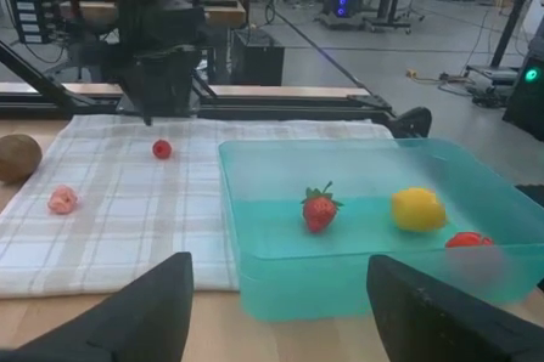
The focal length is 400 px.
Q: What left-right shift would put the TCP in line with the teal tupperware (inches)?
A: 1.2 right
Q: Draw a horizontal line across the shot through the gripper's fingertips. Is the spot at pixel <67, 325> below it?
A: yes
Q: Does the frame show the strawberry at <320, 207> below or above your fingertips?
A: above
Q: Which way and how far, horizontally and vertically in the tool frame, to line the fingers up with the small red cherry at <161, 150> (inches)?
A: 4.4 left and 1.7 down
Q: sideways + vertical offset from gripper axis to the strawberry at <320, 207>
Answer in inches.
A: 2.6 right and 2.8 down
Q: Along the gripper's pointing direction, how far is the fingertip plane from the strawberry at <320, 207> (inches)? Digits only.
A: 10.4
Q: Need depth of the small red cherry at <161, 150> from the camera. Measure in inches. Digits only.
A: 19.9
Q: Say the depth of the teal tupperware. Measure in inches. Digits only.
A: 10.3
